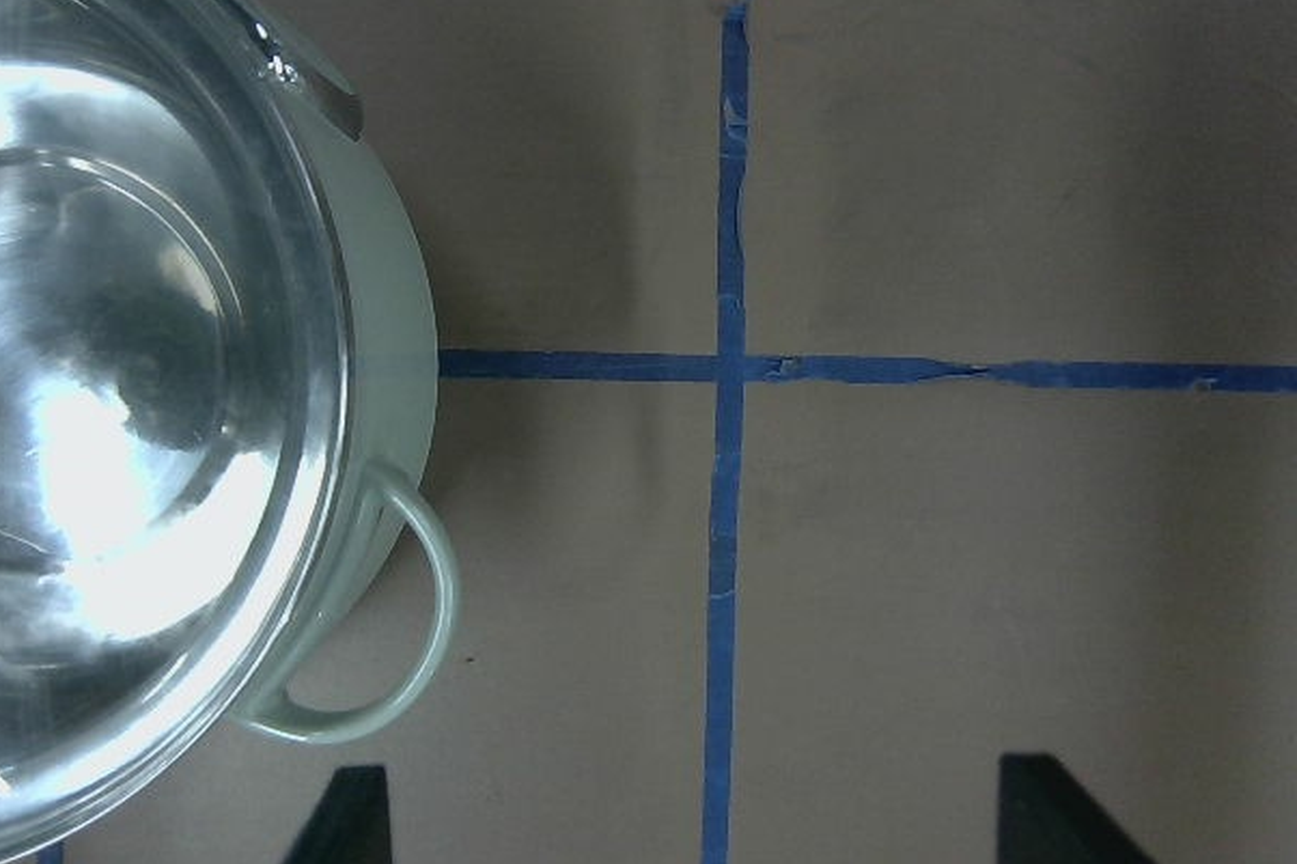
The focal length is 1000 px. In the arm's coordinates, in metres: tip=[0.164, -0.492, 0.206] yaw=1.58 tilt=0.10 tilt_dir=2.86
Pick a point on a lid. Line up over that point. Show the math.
Lid: at (130, 296)
Spot straight below the gripper: (631, 583)
Offset right in the picture ≈ -0.157 m
Offset up in the picture ≈ 0.099 m
Picture right, in the arm's axes = (cos(yaw), sin(yaw)) = (cos(1.58), sin(1.58)) = (-0.009, 1.000)
Picture up, in the arm's axes = (-sin(yaw), cos(yaw)) = (-1.000, -0.009)
Move = offset right · picture right + offset up · picture up = -0.157 · (-0.009, 1.000) + 0.099 · (-1.000, -0.009) = (-0.098, -0.158) m
New position = tip + move = (0.164, -0.492) + (-0.098, -0.158) = (0.066, -0.650) m
Length of the move = √((-0.098)² + (-0.158)²) = 0.186 m
Lined up before moving (within 0.02 m)? 0.186 ≥ 0.02, so no
